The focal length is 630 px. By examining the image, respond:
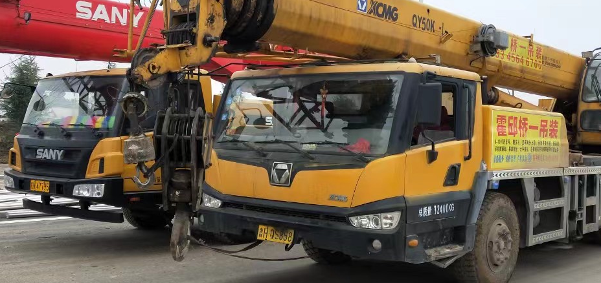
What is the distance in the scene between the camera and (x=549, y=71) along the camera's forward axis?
9.67m

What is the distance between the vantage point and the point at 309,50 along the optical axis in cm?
633

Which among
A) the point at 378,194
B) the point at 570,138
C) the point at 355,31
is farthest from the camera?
the point at 570,138

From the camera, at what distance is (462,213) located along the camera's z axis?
575 cm

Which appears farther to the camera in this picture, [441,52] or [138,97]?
[441,52]

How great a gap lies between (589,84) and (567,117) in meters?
0.63

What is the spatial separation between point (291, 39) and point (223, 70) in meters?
2.60

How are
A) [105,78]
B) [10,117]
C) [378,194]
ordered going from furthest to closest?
1. [10,117]
2. [105,78]
3. [378,194]

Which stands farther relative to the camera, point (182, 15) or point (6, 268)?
point (6, 268)

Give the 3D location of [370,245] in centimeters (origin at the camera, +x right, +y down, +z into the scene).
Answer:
(56, 83, 507)

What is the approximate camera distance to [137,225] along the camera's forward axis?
31.4 feet

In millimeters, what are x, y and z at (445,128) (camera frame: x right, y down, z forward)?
(1319, -121, 5773)

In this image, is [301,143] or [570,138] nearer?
[301,143]

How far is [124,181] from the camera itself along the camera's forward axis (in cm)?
773

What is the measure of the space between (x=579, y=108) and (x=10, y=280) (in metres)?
8.83

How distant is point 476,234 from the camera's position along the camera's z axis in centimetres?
599

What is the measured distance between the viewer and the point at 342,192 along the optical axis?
5161 millimetres

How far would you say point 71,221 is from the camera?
10.4 m

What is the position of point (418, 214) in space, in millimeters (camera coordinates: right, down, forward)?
(967, 600, 5237)

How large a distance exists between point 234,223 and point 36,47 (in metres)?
4.38

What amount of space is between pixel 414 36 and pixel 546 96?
420cm

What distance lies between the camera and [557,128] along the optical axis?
24.6 feet

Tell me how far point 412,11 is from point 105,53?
448 cm
